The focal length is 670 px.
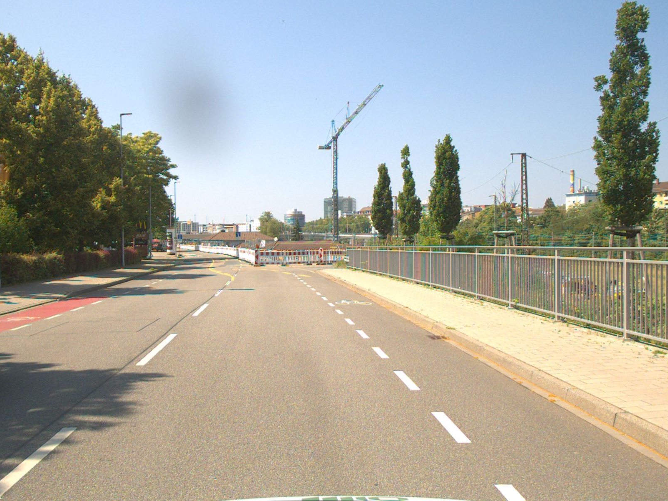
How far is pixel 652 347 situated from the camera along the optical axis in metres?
9.12

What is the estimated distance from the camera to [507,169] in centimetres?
2071

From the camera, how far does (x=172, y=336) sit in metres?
11.3

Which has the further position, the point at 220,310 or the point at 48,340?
the point at 220,310

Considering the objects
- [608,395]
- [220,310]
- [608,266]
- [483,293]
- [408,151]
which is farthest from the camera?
[408,151]

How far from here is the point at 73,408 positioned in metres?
6.26

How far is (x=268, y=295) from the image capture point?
68.3ft

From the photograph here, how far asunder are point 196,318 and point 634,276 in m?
8.47

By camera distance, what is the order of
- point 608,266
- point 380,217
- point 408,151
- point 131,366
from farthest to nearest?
1. point 380,217
2. point 408,151
3. point 608,266
4. point 131,366

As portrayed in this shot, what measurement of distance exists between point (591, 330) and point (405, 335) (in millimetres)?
3029

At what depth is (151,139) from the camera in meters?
76.4

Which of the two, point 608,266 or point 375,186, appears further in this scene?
point 375,186

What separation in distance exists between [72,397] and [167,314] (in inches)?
325

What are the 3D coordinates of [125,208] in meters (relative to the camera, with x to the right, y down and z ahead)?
(-14.76, -2.80, 47.36)

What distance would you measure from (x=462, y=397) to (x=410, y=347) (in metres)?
3.46

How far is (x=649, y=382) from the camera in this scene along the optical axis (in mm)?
7015

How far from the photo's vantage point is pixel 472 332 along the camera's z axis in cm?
1118

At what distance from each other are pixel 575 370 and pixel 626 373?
523mm

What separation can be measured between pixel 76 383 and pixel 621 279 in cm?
783

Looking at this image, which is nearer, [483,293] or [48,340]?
[48,340]

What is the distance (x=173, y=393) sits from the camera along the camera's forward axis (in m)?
6.95

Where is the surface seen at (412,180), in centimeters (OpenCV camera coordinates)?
(399, -338, 3424)

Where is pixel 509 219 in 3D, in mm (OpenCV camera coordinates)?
(5347, -901, 20715)
